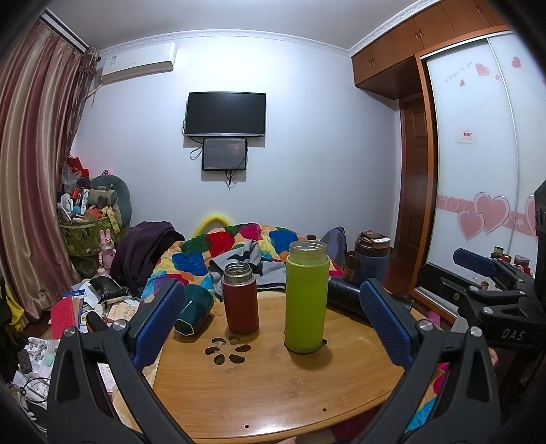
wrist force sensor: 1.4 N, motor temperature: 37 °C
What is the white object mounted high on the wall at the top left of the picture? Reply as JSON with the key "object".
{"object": "air conditioner"}

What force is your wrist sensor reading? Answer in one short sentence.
My wrist force sensor reads 1.4 N.

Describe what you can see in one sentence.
Your gripper is held over a wooden table with several coloured cups on it, in a cluttered room with curtains on the left, a patterned quilt behind the table and a wardrobe on the right.

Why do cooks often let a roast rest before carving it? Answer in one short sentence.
Resting helps the meat keep its juices when it is cut.

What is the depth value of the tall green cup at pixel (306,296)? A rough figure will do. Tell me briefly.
Maybe 1 ft.

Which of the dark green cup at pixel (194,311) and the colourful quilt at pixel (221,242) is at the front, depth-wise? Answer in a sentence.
The dark green cup is closest.

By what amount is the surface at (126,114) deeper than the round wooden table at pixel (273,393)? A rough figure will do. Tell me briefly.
Estimated 4 ft.

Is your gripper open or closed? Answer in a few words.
It is open.

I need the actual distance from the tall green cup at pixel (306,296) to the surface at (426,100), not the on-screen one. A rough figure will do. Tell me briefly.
Roughly 6 ft in a straight line.

